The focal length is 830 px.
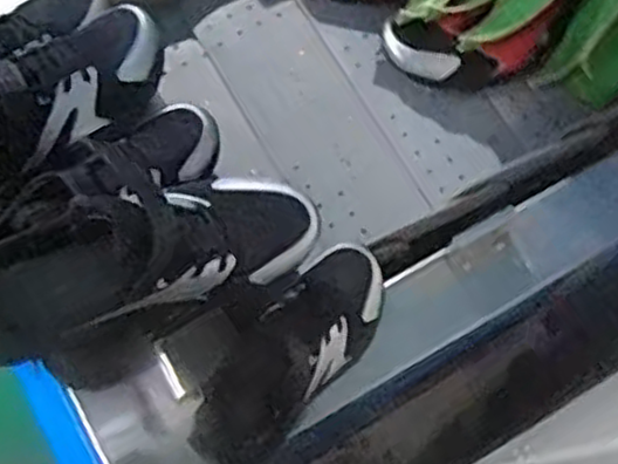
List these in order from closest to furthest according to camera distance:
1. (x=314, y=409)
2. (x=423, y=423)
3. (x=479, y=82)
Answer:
1. (x=314, y=409)
2. (x=479, y=82)
3. (x=423, y=423)

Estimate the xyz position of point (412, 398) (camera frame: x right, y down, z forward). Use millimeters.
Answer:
(166, 268, 1327)

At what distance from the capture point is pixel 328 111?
3.099ft

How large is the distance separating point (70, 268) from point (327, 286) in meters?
0.23

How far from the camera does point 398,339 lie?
2.620ft

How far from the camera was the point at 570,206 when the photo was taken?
83.8cm

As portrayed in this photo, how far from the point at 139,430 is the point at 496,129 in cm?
49.1

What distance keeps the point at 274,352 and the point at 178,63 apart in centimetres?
42.7

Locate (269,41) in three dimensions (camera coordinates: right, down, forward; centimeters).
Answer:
(-4.5, -22.2, 97.9)

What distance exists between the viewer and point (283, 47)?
0.97 meters

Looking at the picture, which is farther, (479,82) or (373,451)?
(373,451)

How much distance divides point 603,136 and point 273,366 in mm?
427

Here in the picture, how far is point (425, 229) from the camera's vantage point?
2.776 feet

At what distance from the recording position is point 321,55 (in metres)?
0.97

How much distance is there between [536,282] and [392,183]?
0.624ft

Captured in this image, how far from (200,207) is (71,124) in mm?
191

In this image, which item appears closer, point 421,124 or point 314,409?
point 314,409

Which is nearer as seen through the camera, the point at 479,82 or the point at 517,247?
the point at 517,247

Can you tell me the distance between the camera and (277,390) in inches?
27.30

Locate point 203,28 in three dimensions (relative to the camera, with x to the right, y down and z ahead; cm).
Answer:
(-12.3, -23.8, 98.4)

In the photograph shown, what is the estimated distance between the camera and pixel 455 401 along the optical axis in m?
1.31

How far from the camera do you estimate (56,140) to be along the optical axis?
77.1 centimetres

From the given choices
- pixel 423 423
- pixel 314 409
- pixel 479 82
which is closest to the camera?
pixel 314 409
